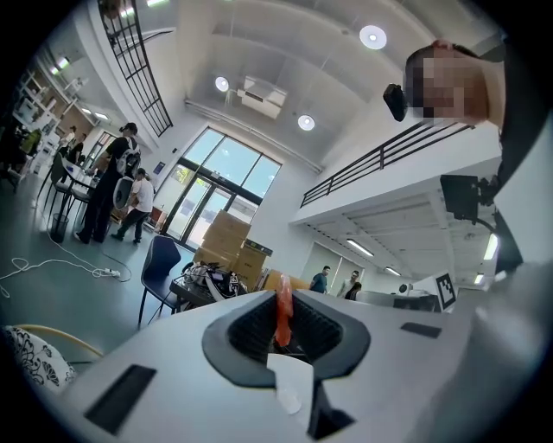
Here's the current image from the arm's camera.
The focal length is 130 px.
Prompt: Tell me the distance between the orange shrimp at (282, 312) and the spot at pixel (375, 285).
Response: 6.56 meters.

Prompt: Is the orange shrimp at (282, 312) further away from the camera than the spot at pixel (375, 285)? Write 1 for yes and 0 for no.
Response: 0

Prompt: Looking at this photo, what's the depth of the spot at pixel (357, 153)?
Response: 2.71 meters.

Prompt: The spot at pixel (353, 146) or the spot at pixel (220, 206): which one is farther away from the camera?
Response: The spot at pixel (220, 206).

Prompt: Looking at this photo, is the spot at pixel (335, 110) or the spot at pixel (282, 301) farther from where the picture was taken?
Response: The spot at pixel (335, 110).

Prompt: what is distance between the spot at pixel (282, 301) and the spot at pixel (220, 206)
Response: 4.33 meters.

Prompt: Estimate how far from the lens the spot at pixel (186, 136) is.
Response: 3.49 meters.

